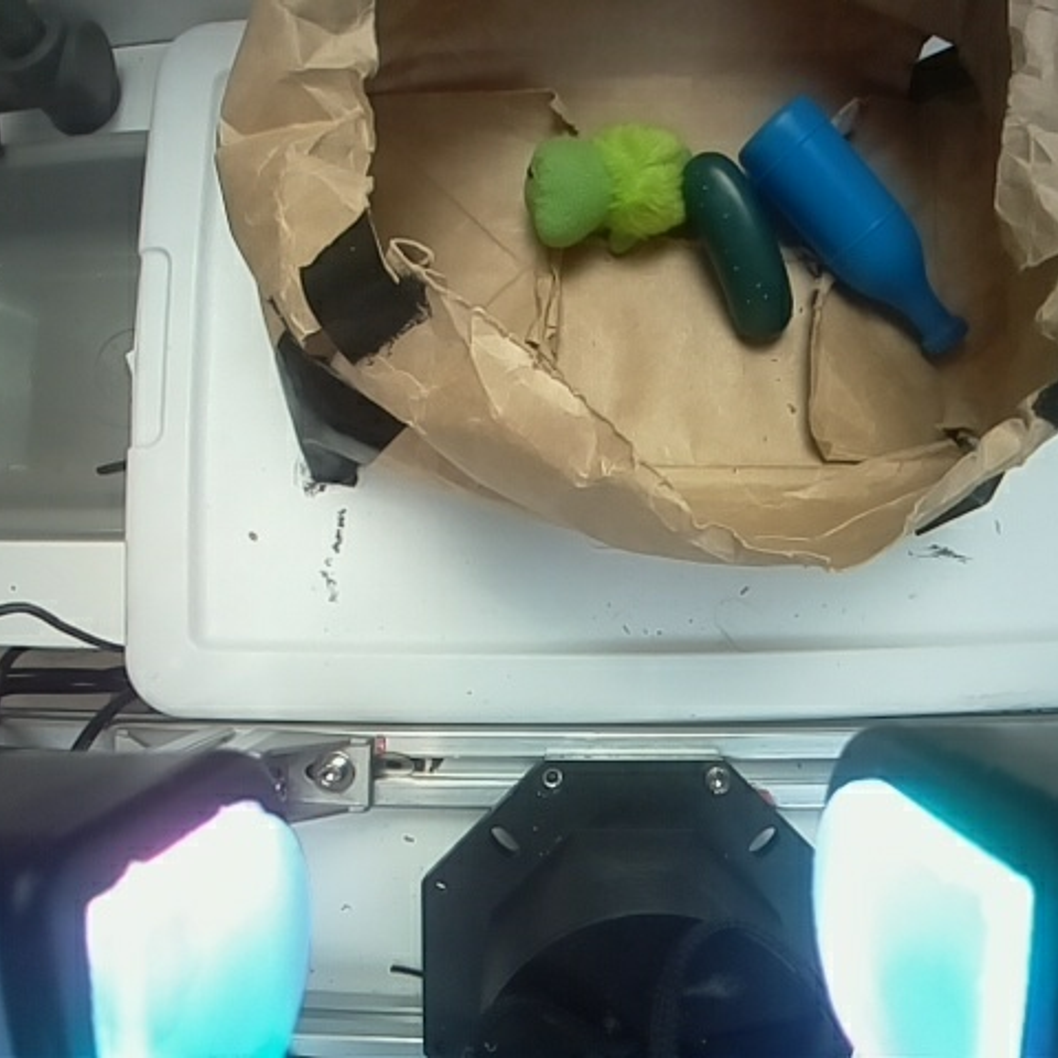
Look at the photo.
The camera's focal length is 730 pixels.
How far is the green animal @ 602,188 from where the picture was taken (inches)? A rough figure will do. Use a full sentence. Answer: Along the camera's viewing axis, the green animal @ 602,188 is 10 inches out.
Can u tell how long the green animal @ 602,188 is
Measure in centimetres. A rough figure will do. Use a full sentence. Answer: The estimate for the length of the green animal @ 602,188 is 6 centimetres.
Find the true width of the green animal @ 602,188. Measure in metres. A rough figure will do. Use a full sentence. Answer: The span of the green animal @ 602,188 from edge to edge is 0.04 metres.
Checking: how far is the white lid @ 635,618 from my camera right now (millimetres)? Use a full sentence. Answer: From where the picture was taken, the white lid @ 635,618 is about 280 millimetres away.
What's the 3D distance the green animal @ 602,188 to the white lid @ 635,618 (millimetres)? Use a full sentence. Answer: The distance of the green animal @ 602,188 from the white lid @ 635,618 is about 158 millimetres.
